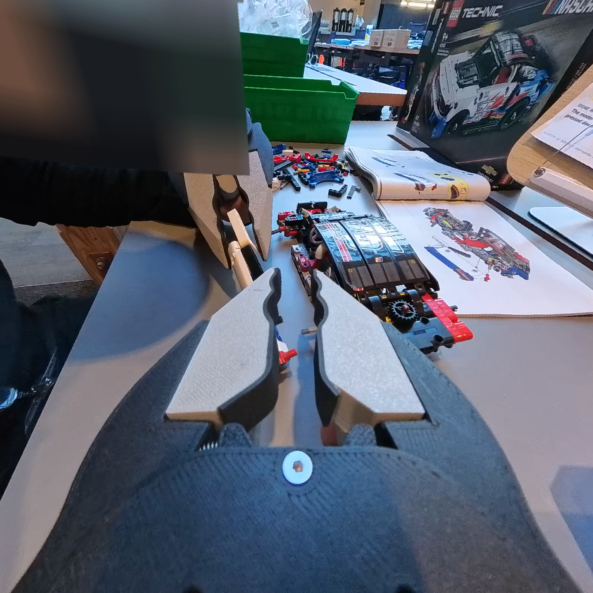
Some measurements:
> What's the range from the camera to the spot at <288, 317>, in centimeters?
24
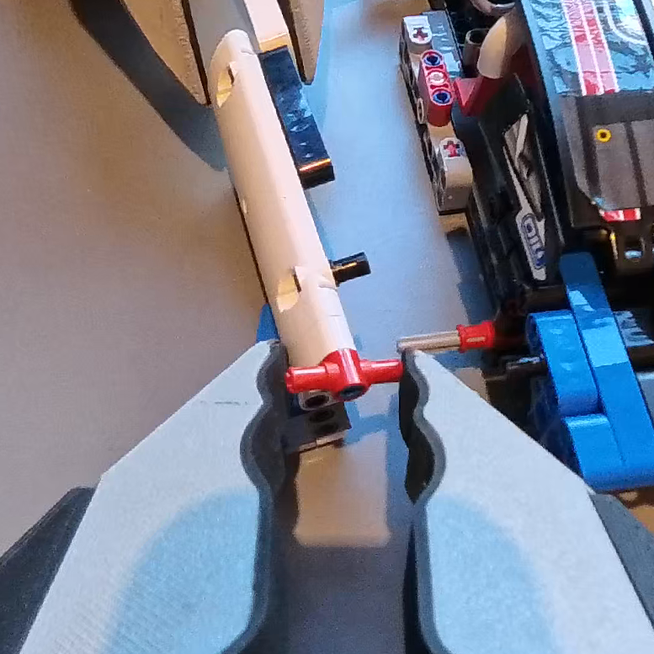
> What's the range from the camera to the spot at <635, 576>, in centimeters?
8
